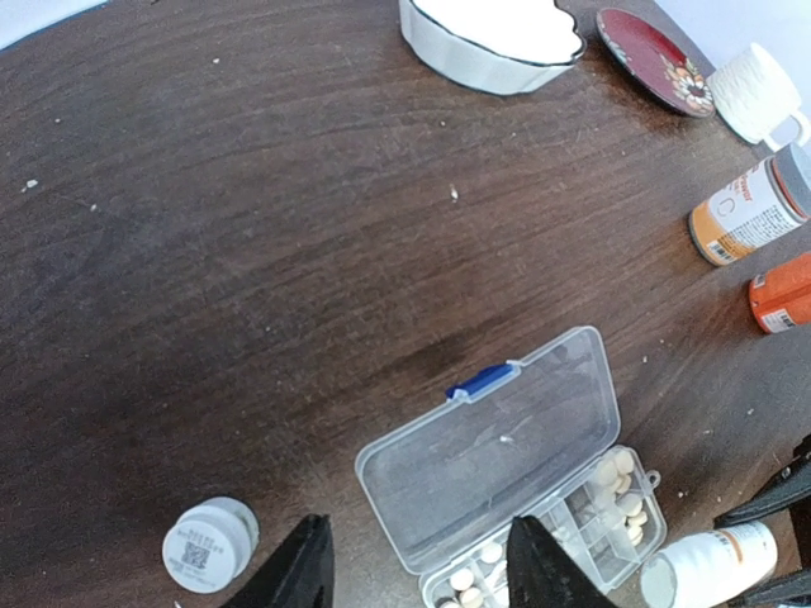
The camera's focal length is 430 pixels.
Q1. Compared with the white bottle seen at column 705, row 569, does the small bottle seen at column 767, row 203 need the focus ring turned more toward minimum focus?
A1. No.

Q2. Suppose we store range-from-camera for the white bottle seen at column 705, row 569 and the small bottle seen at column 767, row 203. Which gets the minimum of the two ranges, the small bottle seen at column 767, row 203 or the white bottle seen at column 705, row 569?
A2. The white bottle.

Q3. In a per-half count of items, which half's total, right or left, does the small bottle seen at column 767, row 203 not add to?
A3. Left.

